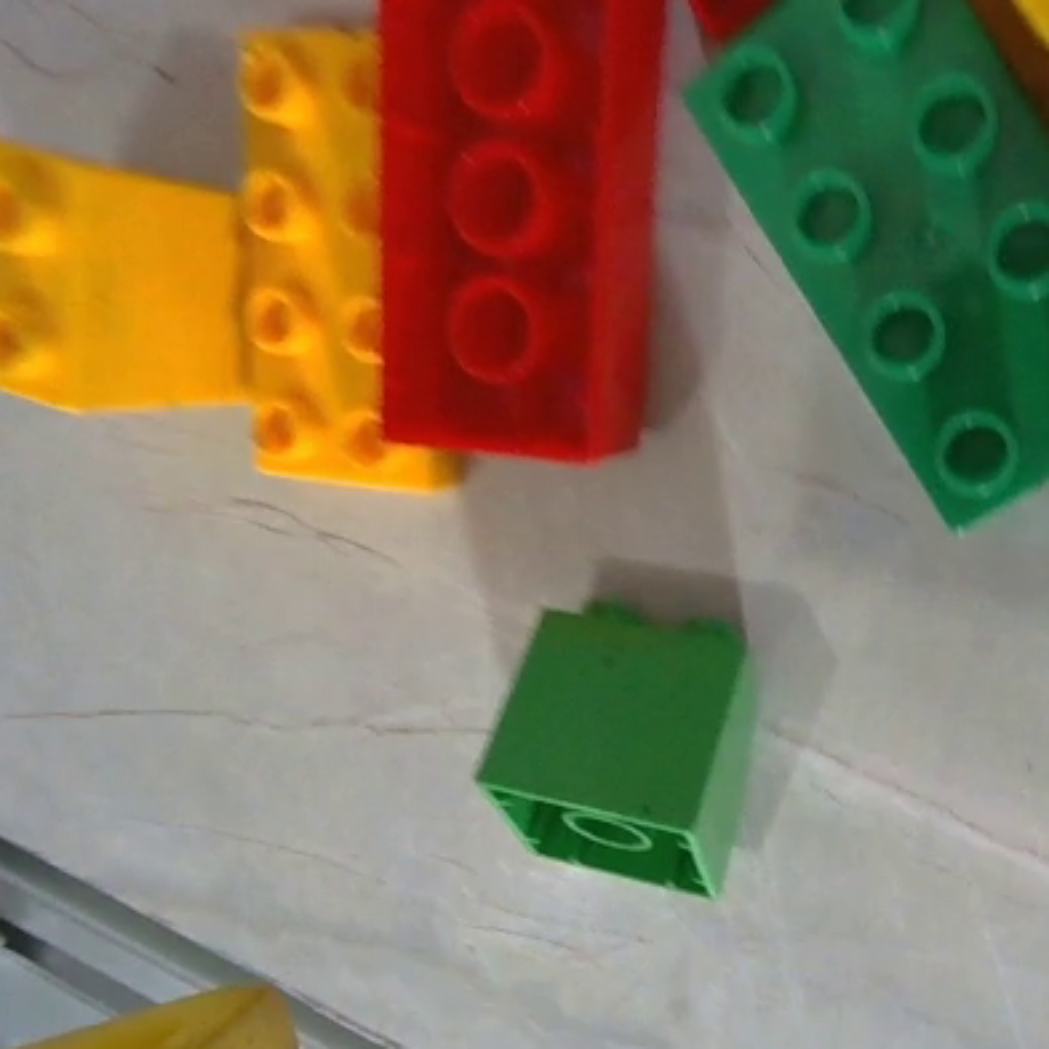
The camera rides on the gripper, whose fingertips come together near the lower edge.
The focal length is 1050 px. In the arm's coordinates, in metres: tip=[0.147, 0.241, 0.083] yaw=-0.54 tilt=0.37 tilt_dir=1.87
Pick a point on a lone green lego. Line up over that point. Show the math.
Lone green lego: at (617, 748)
Going straight down, the gripper lands at: (830, 773)
Offset right in the picture ≈ -0.025 m
Offset up in the picture ≈ 0.010 m
Picture right, in the arm's axes = (cos(yaw), sin(yaw)) = (cos(-0.54), sin(-0.54)) = (0.858, -0.514)
Picture up, in the arm's axes = (-sin(yaw), cos(yaw)) = (0.514, 0.858)
Move = offset right · picture right + offset up · picture up = -0.025 · (0.858, -0.514) + 0.010 · (0.514, 0.858) = (-0.016, 0.021) m
Goal = tip + move = (0.147, 0.241) + (-0.016, 0.021) = (0.131, 0.262) m
Distance to move = √((-0.016)² + 0.021²) = 0.026 m
Lined up before moving (within 0.02 m)? 0.026 ≥ 0.02, so no
